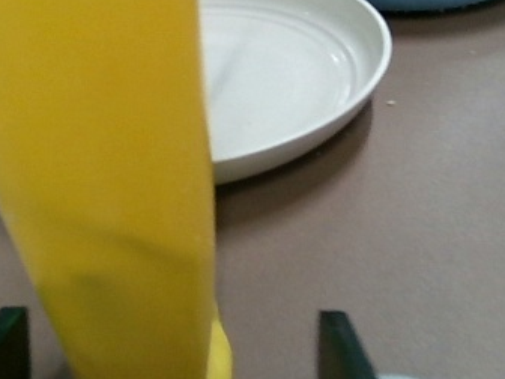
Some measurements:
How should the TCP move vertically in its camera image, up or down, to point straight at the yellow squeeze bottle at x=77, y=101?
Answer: up
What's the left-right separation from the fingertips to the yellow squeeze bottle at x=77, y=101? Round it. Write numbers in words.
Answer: left: one centimetre
